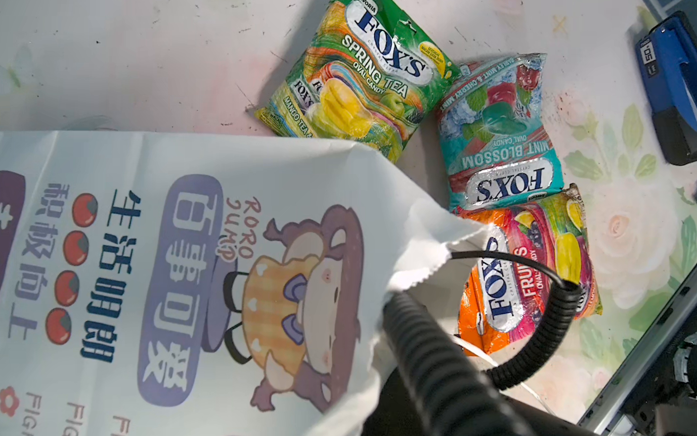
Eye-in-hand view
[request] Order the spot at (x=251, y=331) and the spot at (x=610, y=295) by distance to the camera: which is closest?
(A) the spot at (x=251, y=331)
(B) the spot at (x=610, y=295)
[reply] (A) the spot at (x=251, y=331)
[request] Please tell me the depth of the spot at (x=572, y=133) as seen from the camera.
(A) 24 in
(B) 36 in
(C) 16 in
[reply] (C) 16 in
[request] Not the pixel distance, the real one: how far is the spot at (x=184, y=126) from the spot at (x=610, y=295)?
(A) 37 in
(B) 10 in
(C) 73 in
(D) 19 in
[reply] (D) 19 in
